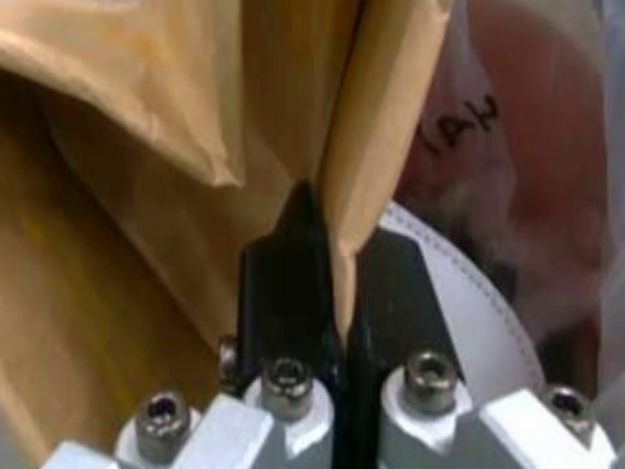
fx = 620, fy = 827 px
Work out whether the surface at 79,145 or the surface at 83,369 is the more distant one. The surface at 79,145 is further.
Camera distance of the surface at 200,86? Around 111 millimetres.
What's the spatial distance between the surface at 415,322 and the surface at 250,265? Around 30 millimetres.
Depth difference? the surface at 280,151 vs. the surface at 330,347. Approximately 34 millimetres.
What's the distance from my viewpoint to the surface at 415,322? Looks like 105 millimetres.
